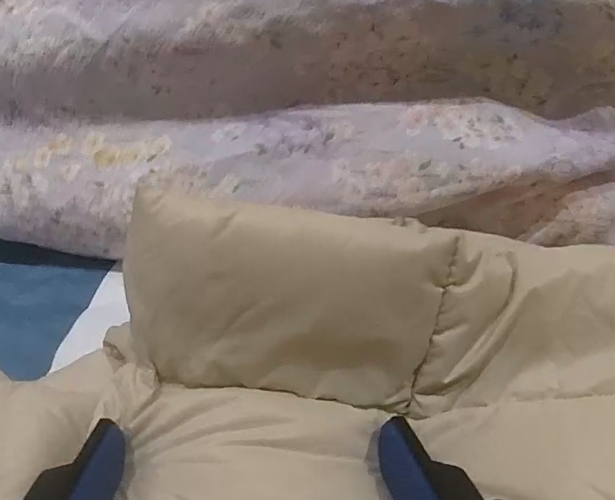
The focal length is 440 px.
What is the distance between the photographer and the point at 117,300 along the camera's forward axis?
0.185m

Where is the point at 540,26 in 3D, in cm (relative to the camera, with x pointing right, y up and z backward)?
(10.6, 10.3, -15.9)

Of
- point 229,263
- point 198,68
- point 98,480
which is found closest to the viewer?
point 98,480

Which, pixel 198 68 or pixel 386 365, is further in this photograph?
pixel 198 68

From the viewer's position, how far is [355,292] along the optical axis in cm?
11.5

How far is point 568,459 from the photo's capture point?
4.10 inches

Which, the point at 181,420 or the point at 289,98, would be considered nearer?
the point at 181,420

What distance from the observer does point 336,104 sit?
0.613 feet

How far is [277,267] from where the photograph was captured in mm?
114

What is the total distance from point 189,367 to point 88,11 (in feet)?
0.548

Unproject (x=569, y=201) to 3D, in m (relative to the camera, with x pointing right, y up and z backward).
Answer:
(0.125, 0.028, -0.184)

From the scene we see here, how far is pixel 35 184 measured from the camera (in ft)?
0.591

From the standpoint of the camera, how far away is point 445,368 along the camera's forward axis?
0.123 metres

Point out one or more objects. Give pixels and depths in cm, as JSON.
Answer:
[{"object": "bulky lilac floral duvet", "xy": [254, 31], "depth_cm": 16.8}, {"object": "beige quilted puffer jacket", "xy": [505, 461], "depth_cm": 10.7}]

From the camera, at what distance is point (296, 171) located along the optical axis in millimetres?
183

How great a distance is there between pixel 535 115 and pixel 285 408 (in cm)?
17.6

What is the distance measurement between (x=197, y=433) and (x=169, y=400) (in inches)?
0.61

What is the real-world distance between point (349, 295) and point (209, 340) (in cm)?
4.2
